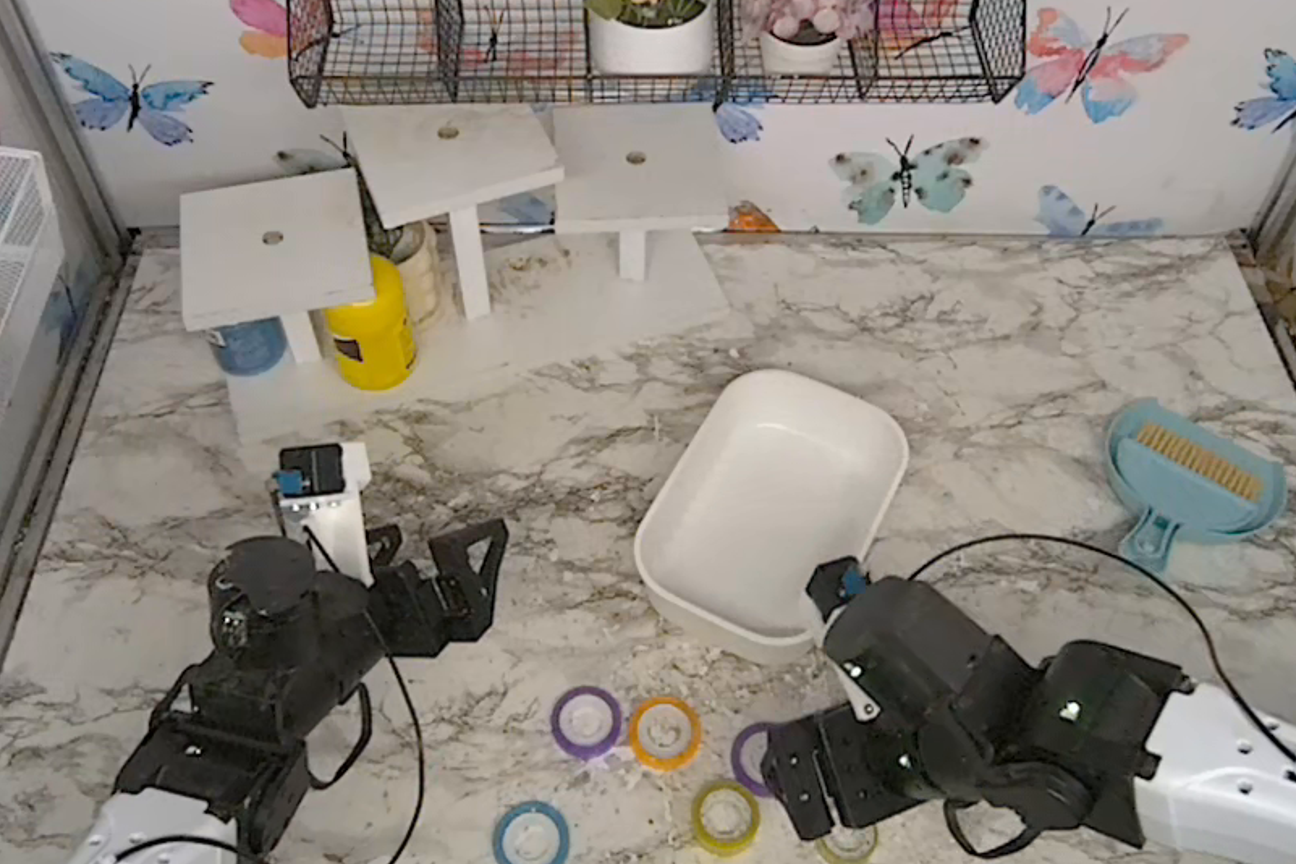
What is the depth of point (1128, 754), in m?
0.540
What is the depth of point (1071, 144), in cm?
117.0
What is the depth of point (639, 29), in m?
0.929
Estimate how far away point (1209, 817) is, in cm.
52.3
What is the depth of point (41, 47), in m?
1.088
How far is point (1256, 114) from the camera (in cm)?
116.6
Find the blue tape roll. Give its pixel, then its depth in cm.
(502, 858), 85.0 cm
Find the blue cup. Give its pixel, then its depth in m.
(256, 347), 1.077 m
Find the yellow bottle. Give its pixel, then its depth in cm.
(371, 345), 104.0 cm
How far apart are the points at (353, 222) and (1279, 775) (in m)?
0.779
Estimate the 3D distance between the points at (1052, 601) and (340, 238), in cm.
65.6
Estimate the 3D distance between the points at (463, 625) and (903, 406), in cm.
50.9
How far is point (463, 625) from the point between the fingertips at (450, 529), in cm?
10.1
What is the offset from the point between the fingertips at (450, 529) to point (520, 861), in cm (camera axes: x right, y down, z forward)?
4.8, 23.3, 0.7
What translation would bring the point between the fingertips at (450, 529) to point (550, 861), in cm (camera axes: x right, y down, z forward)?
6.9, 23.2, 0.5
